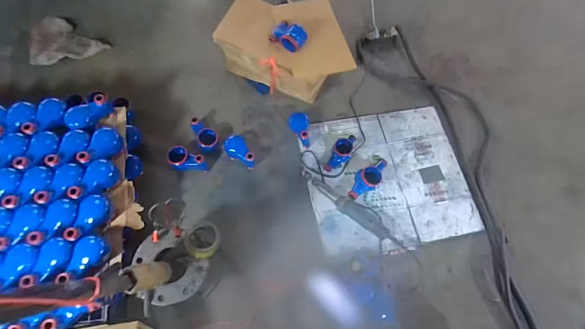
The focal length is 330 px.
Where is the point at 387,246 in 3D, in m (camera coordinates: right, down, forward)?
(0.347, 0.300, 1.198)

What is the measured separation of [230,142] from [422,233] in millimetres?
810

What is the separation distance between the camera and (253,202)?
4.168 ft

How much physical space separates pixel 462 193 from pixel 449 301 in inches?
16.72

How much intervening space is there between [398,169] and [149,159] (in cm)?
99.1

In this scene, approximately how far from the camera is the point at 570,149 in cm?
129.7

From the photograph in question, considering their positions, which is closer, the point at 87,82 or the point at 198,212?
the point at 198,212

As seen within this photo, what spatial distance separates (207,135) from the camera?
1256 mm

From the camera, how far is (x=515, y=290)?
3.814 feet

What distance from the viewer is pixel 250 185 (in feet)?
4.230

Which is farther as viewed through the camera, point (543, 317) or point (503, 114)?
point (503, 114)

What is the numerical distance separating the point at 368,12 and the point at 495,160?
0.888 m

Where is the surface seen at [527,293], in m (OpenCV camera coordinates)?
(0.889, 0.489, 1.233)

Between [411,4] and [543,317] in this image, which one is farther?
[411,4]

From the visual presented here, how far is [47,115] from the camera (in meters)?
1.005

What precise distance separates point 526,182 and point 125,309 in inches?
61.89

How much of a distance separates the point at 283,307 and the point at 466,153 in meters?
0.981

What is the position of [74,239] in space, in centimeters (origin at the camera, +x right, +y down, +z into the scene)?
(-59.5, 20.6, 89.3)

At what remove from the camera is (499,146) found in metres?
1.364

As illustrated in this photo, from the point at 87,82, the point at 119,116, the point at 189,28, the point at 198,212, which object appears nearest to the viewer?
the point at 119,116

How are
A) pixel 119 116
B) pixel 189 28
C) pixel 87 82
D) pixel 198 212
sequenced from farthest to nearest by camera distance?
pixel 189 28 → pixel 87 82 → pixel 198 212 → pixel 119 116

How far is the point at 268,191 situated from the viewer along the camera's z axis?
50.59 inches

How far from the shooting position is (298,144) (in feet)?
4.336
